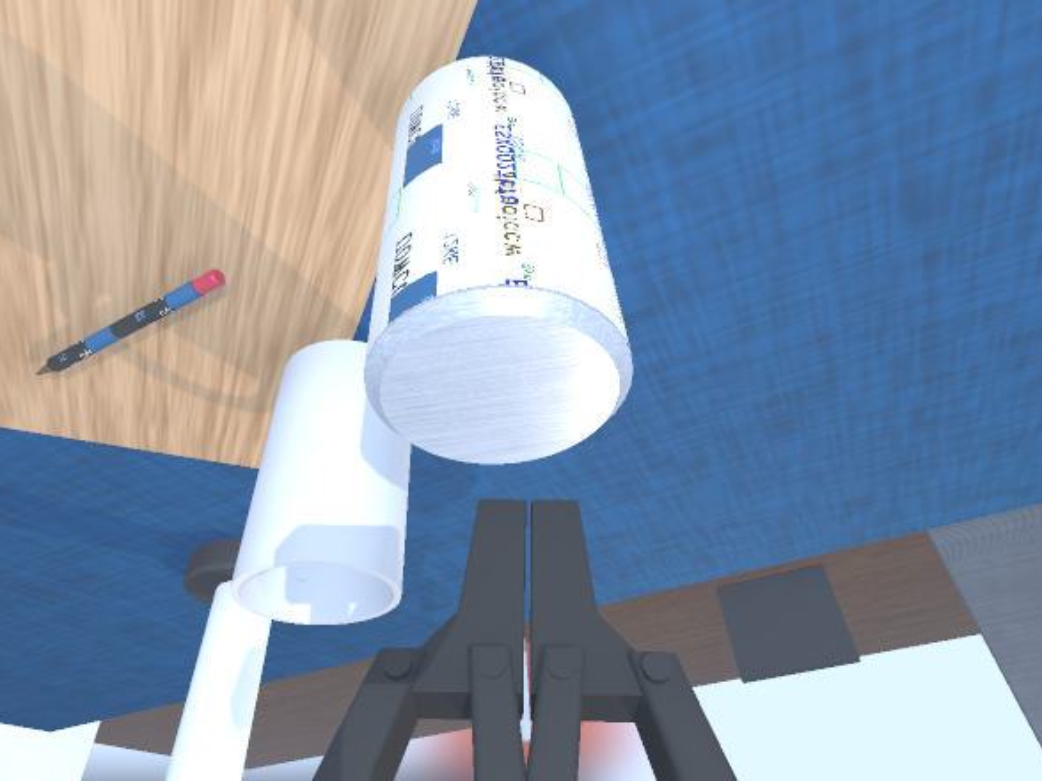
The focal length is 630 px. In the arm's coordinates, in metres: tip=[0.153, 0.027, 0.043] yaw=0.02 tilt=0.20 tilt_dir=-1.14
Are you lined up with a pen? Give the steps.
Pen: at (135, 322)
Spot straight below the gripper: (519, 398)
Error right in the picture ≈ -0.166 m
Error up in the picture ≈ -0.077 m (measured parallel to the ground, though from here the point appears above the landing spot)
Picture right, in the arm's axes = (cos(yaw), sin(yaw)) = (cos(0.02), sin(0.02)) = (1.000, 0.020)
Picture up, in the arm's axes = (-sin(yaw), cos(yaw)) = (-0.020, 1.000)
Move = error right × picture right + error up × picture up = -0.166 × (1.000, 0.020) + (-0.077) × (-0.020, 1.000) = (-0.164, -0.080) m
New position = tip + move = (0.153, 0.027) + (-0.164, -0.080) = (-0.011, -0.053) m
Length of the move = √((-0.164)² + (-0.080)²) = 0.182 m
Lined up (within 0.02 m)? 0.182 ≥ 0.02, so no
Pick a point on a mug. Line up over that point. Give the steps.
Mug: at (325, 499)
Spot straight below the gripper: (519, 398)
Error right in the picture ≈ -0.076 m
Error up in the picture ≈ -0.103 m
Picture right, in the arm's axes = (cos(yaw), sin(yaw)) = (cos(0.02), sin(0.02)) = (1.000, 0.020)
Picture up, in the arm's axes = (-sin(yaw), cos(yaw)) = (-0.020, 1.000)
Move = error right × picture right + error up × picture up = -0.076 × (1.000, 0.020) + (-0.103) × (-0.020, 1.000) = (-0.074, -0.105) m
New position = tip + move = (0.153, 0.027) + (-0.074, -0.105) = (0.079, -0.078) m
Length of the move = √((-0.074)² + (-0.105)²) = 0.128 m
Lined up already (within 0.02 m)? 0.128 ≥ 0.02, so no
